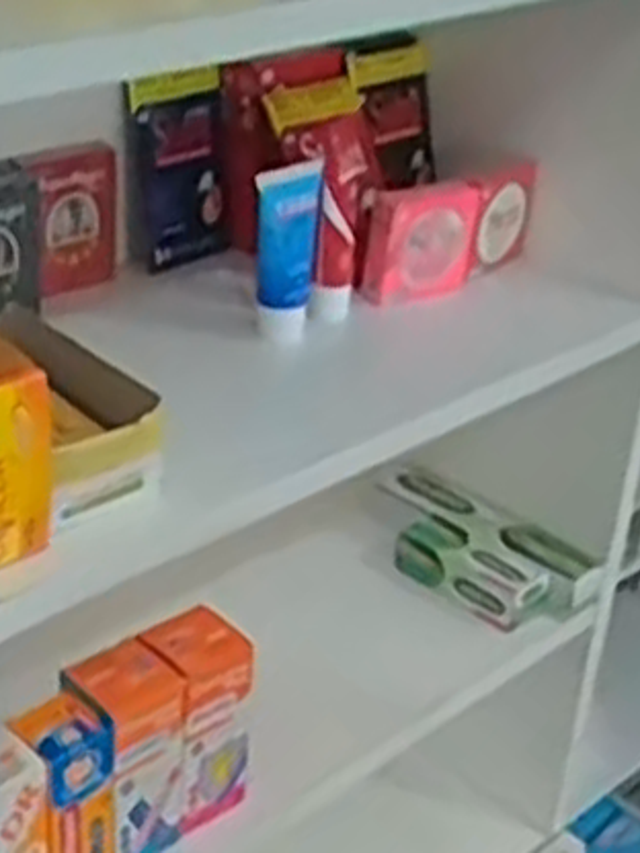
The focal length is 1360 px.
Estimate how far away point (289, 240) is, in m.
0.73
